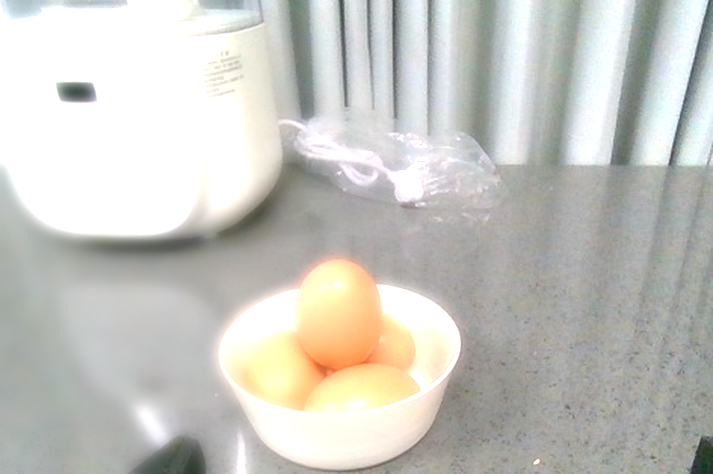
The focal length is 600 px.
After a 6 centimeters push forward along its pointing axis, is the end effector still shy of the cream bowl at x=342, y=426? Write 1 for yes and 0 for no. 1
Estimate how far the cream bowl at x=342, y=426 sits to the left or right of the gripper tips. 2.8 centimeters left
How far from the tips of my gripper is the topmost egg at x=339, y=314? 18.1 centimeters
